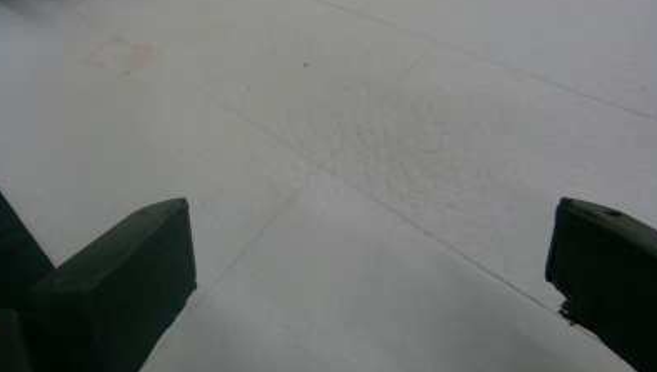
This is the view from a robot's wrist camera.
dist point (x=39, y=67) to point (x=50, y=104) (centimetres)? 4.5
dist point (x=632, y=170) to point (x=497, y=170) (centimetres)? 4.9
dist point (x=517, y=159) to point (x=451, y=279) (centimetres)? 5.9
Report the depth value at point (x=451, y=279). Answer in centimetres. 13.1
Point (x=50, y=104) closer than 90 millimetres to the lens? No.
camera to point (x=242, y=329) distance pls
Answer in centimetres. 13.7
